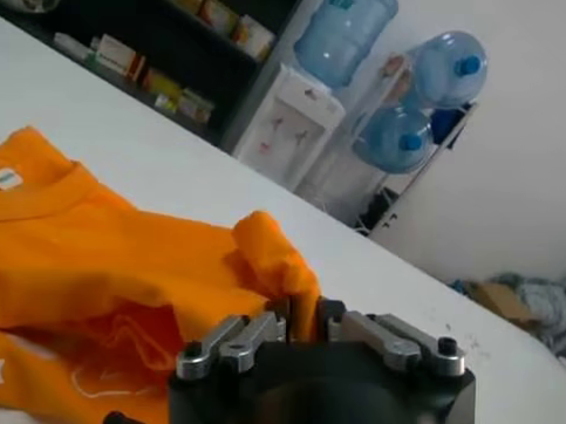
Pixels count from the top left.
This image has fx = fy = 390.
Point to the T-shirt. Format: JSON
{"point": [88, 246]}
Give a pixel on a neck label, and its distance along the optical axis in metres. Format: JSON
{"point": [4, 179], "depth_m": 0.3}
